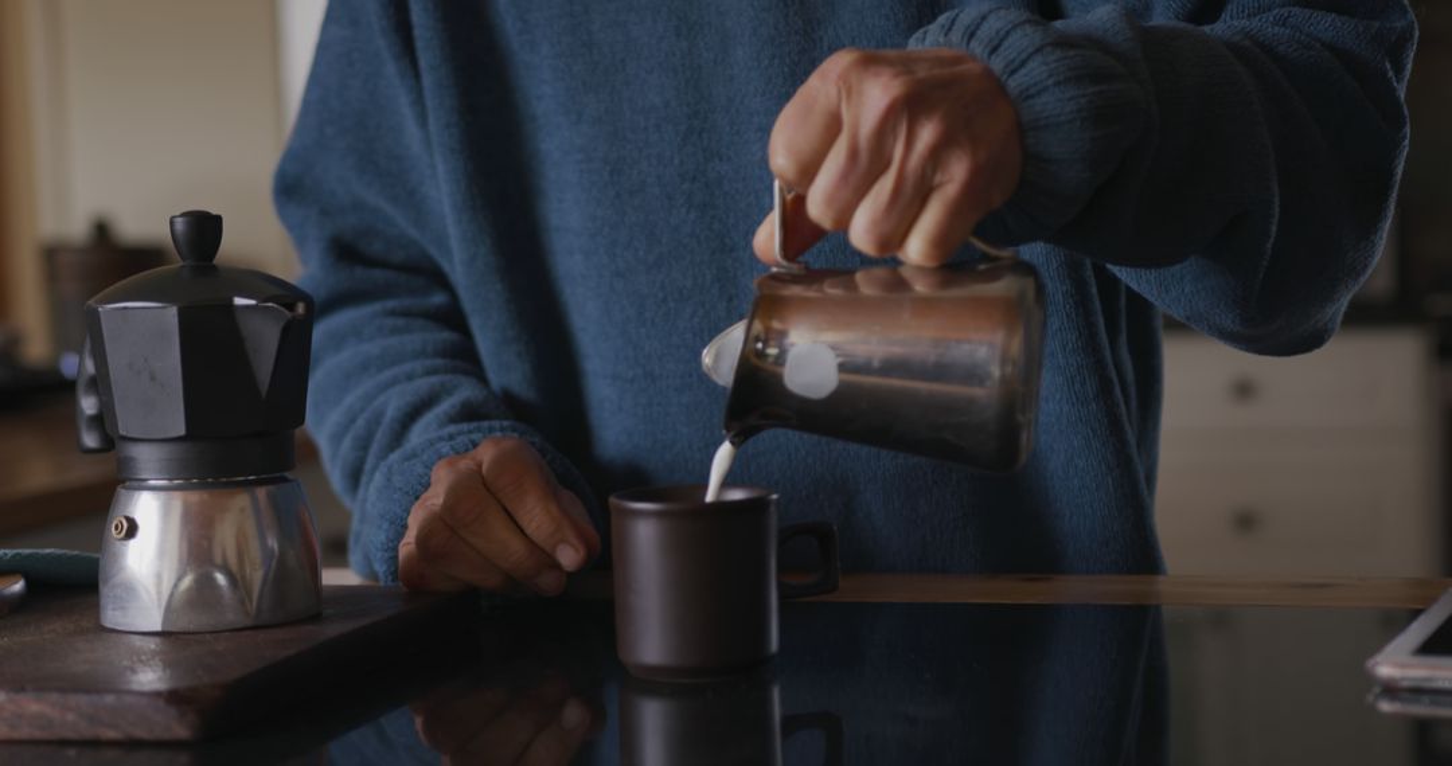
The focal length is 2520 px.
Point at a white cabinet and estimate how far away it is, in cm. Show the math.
Pixel: (1300, 457)
Edges: (1160, 469), (1436, 449)
Apparent size = √((1436 - 1160)² + (469 - 449)²) = 277 px
Real size ≈ 33.3 cm
Depth = focal length × real size / apparent size = 2520 × 33.3 / 277 = 302.9 cm
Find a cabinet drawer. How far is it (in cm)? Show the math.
Pixel: (1295, 511)
Edges: (1156, 508), (1429, 514)
Apparent size = √((1429 - 1156)² + (514 - 508)²) = 273 px
Real size ≈ 33.1 cm
Depth = focal length × real size / apparent size = 2520 × 33.1 / 273 = 305.5 cm
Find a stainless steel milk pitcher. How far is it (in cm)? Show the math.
Pixel: (890, 359)
Edges: (705, 352), (1041, 362)
Apparent size = √((1041 - 705)² + (362 - 352)²) = 336 px
Real size ≈ 13.7 cm
Depth = focal length × real size / apparent size = 2520 × 13.7 / 336 = 102.8 cm
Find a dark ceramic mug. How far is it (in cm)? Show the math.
Pixel: (703, 578)
Edges: (616, 624), (828, 523)
Apparent size = √((828 - 616)² + (624 - 523)²) = 235 px
Real size ≈ 10.2 cm
Depth = focal length × real size / apparent size = 2520 × 10.2 / 235 = 109.4 cm
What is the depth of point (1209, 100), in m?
1.113
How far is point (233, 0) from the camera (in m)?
3.041
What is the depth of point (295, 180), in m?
1.539
